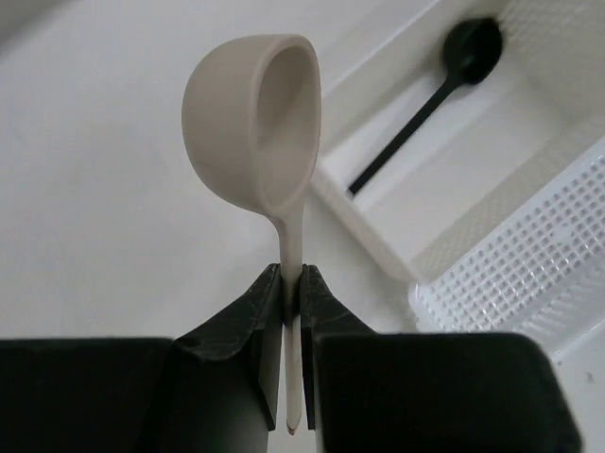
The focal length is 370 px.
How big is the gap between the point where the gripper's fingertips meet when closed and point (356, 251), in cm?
15.4

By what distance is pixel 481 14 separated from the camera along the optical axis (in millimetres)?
271

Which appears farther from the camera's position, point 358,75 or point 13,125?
point 13,125

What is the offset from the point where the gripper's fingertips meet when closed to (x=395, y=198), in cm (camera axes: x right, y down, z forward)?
(7.7, -4.2, 14.3)

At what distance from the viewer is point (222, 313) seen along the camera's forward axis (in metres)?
0.094

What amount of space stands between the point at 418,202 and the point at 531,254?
9.7 centimetres

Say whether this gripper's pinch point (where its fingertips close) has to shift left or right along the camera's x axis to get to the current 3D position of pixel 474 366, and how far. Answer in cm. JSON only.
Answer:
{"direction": "right", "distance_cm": 2.1}

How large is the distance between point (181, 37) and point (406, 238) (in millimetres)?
250

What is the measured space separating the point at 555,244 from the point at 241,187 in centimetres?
28.2

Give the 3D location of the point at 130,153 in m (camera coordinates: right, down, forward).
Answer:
(-0.144, -0.065, 0.303)

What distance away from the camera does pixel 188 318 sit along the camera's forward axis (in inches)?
11.66

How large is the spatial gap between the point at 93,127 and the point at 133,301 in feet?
0.486

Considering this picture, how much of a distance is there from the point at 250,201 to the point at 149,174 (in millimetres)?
225

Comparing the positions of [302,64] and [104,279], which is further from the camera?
[104,279]

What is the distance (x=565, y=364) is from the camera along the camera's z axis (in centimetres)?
28.6

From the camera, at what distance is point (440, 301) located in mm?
287

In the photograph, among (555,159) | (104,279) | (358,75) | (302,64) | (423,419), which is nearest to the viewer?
(423,419)

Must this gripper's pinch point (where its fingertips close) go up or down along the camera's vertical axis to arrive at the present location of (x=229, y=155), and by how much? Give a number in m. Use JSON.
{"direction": "up", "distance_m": 0.037}

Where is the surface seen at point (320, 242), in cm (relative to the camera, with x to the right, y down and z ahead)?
(1.3, 0.8, 29.6)

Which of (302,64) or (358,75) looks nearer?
(302,64)

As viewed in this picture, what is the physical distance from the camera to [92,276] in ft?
0.983

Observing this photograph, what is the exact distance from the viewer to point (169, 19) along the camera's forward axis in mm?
308

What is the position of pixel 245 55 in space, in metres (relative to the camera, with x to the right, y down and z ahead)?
(-0.017, -0.049, 0.103)

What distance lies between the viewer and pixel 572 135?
0.283m

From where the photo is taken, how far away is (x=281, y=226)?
12.7cm

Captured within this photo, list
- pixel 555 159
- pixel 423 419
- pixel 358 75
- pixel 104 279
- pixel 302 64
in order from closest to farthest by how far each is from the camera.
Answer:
pixel 423 419, pixel 302 64, pixel 358 75, pixel 555 159, pixel 104 279

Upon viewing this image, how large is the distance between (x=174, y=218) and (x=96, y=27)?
176 millimetres
